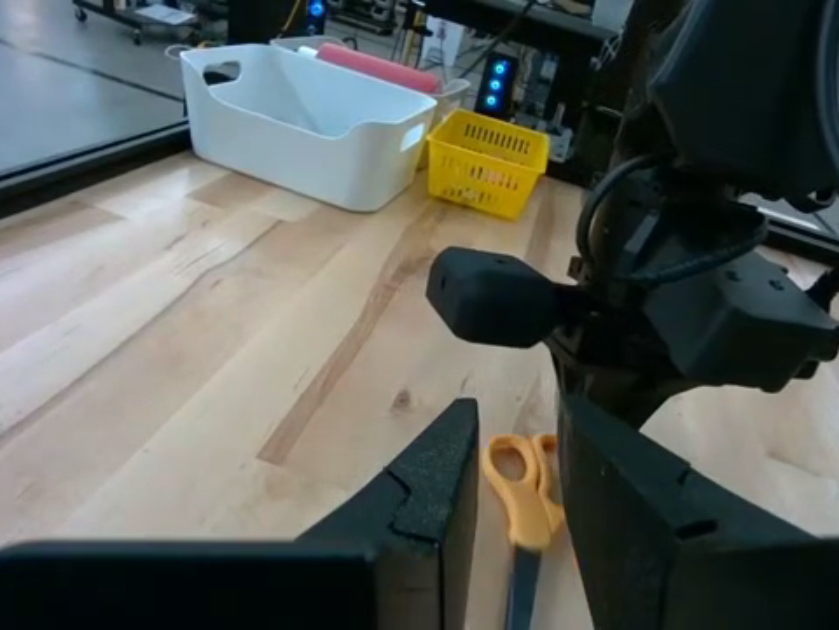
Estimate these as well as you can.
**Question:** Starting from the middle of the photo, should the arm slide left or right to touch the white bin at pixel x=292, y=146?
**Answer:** Left.

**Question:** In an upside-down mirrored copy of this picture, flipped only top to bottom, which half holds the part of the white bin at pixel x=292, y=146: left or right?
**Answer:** Left.

